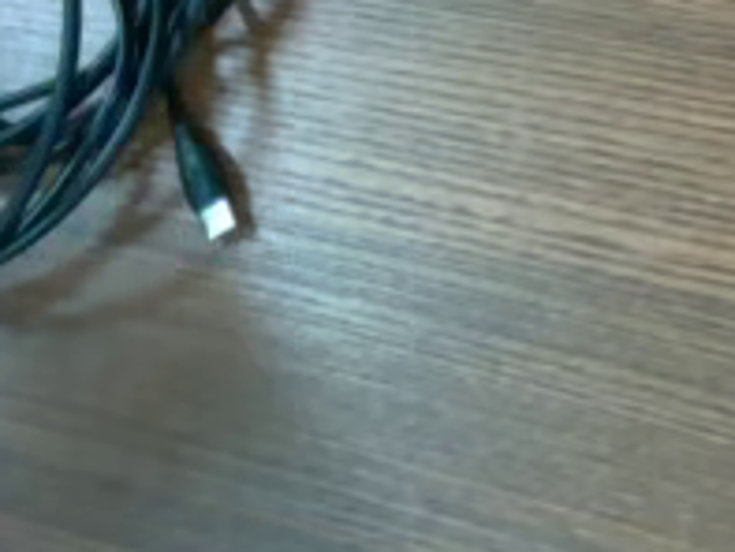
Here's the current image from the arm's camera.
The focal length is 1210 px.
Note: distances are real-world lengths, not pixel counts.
1. Based on this photo, what's the distance between the point at (218, 57) and the point at (550, 65)? Tell me briefly.
Looks like 0.080m.
2. Based on this photo, what's the distance between the point at (266, 285) and the point at (695, 483)? Tell me briefly.
Looks like 0.105m.
3. Based on this photo, what's the distance between the point at (46, 419) and the point at (513, 46)? Tell me briefly.
Looks like 0.135m.
4. If you measured from the camera, how much farther would the point at (46, 419) be than the point at (695, 483)? Tell me briefly.
About 0.056m further away.
